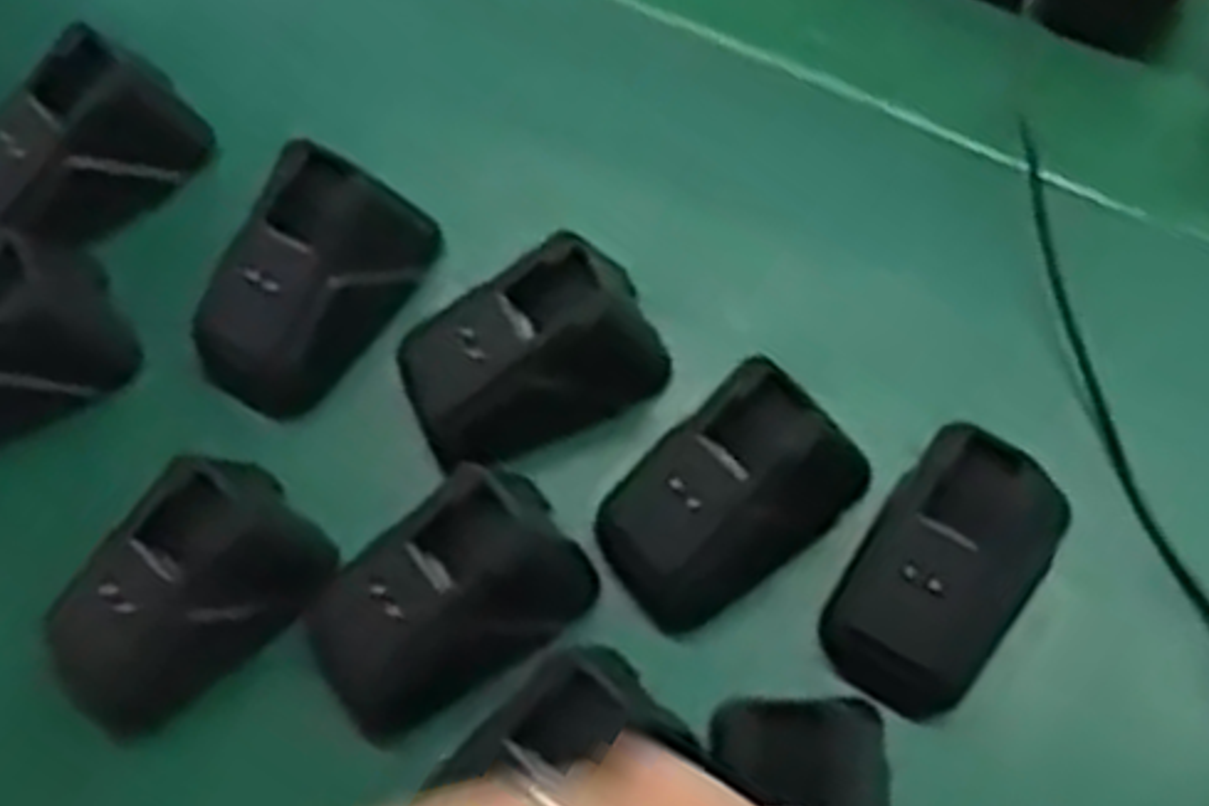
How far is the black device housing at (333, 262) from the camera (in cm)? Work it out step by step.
Endpoints: (375, 177), (233, 396)
Physical size ≈ 7.2 cm
Size in pixels = √((375 - 233)² + (396 - 177)²) = 261 px
Focal length ≈ 1730 px
Distance = focal length · physical size / size in pixels = 1730 · 7.2 / 261 = 47.7 cm
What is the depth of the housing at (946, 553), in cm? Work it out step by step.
Endpoints: (1024, 452), (865, 693)
Physical size ≈ 7.3 cm
Size in pixels = √((1024 - 865)² + (693 - 452)²) = 289 px
Distance = focal length · physical size / size in pixels = 1730 · 7.3 / 289 = 43.7 cm
